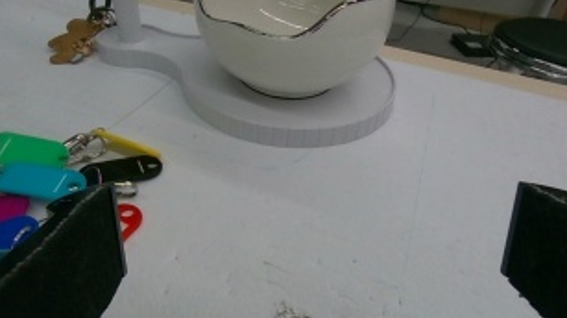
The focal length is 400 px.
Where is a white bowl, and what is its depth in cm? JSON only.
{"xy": [294, 15], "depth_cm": 31.2}
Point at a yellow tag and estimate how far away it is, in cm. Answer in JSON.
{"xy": [120, 145], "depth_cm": 24.6}
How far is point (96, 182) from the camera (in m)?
0.218
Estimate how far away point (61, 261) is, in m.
0.067
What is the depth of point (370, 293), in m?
0.187
